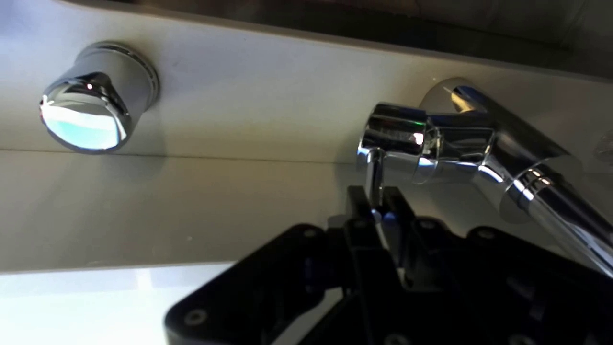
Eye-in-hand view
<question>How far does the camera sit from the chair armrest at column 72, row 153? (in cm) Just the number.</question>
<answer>Not found.</answer>
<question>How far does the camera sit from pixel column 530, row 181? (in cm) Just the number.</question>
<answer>20.1</answer>
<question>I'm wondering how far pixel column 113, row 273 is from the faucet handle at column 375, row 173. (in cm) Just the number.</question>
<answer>14.9</answer>
